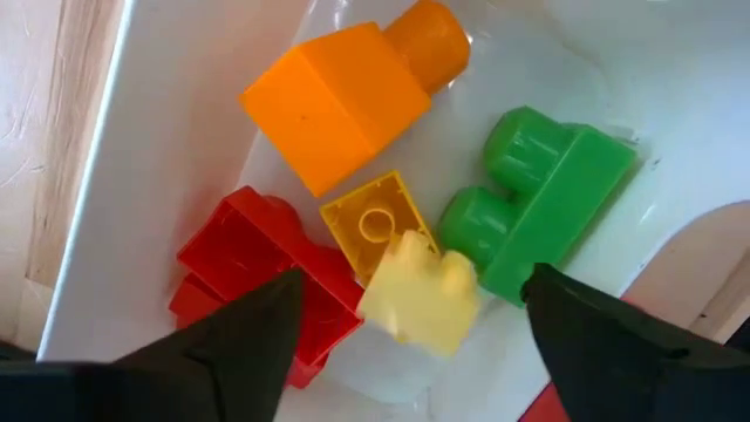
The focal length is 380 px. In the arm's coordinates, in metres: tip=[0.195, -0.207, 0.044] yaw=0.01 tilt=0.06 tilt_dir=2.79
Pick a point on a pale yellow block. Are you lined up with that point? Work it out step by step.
Pale yellow block: pixel (418, 292)
Where the gripper would land: (413, 280)
Gap right in the image ≈ 0.001 m
Gap up in the image ≈ -0.002 m
Image right, in the arm's axes = (cos(yaw), sin(yaw)) = (cos(0.01), sin(0.01)) = (1.000, 0.010)
Image up, in the arm's axes = (-sin(yaw), cos(yaw)) = (-0.010, 1.000)
Move = gap right · image right + gap up · image up = 0.001 · (1.000, 0.010) + (-0.002) · (-0.010, 1.000) = (0.001, -0.002) m
Target = tip + move = (0.195, -0.207) + (0.001, -0.002) = (0.196, -0.209) m
Distance to move = √(0.001² + (-0.002)²) = 0.002 m
Lined up (within 0.02 m)? 0.002 < 0.02, so yes
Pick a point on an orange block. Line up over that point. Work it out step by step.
Orange block: pixel (346, 95)
Where the gripper would land: (413, 280)
Gap right in the image ≈ -0.016 m
Gap up in the image ≈ 0.051 m
Image right, in the arm's axes = (cos(yaw), sin(yaw)) = (cos(0.01), sin(0.01)) = (1.000, 0.010)
Image up, in the arm's axes = (-sin(yaw), cos(yaw)) = (-0.010, 1.000)
Move = gap right · image right + gap up · image up = -0.016 · (1.000, 0.010) + 0.051 · (-0.010, 1.000) = (-0.017, 0.051) m
Target = tip + move = (0.195, -0.207) + (-0.017, 0.051) = (0.178, -0.156) m
Distance to move = √((-0.017)² + 0.051²) = 0.054 m
Already lined up (within 0.02 m)? 0.054 ≥ 0.02, so no
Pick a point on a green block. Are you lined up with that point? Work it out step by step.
Green block: pixel (539, 201)
Where the gripper would land: (413, 280)
Gap right in the image ≈ 0.041 m
Gap up in the image ≈ 0.018 m
Image right, in the arm's axes = (cos(yaw), sin(yaw)) = (cos(0.01), sin(0.01)) = (1.000, 0.010)
Image up, in the arm's axes = (-sin(yaw), cos(yaw)) = (-0.010, 1.000)
Move = gap right · image right + gap up · image up = 0.041 · (1.000, 0.010) + 0.018 · (-0.010, 1.000) = (0.041, 0.018) m
Target = tip + move = (0.195, -0.207) + (0.041, 0.018) = (0.236, -0.189) m
Distance to move = √(0.041² + 0.018²) = 0.045 m
Lined up (within 0.02 m)? 0.045 ≥ 0.02, so no
